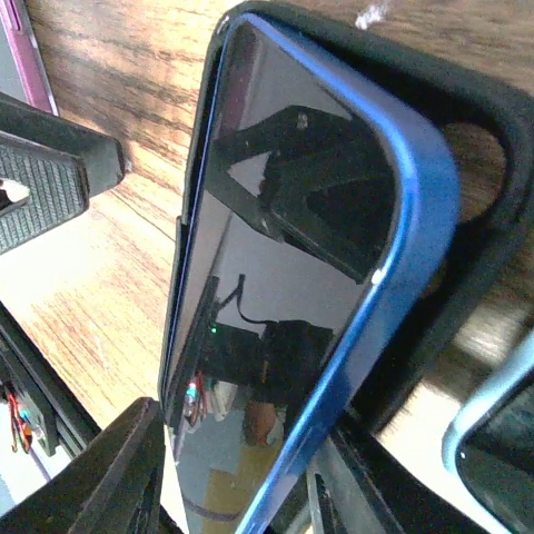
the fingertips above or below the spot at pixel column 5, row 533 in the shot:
above
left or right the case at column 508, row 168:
right
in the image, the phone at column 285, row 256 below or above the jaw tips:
above
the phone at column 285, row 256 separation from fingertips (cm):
4.3
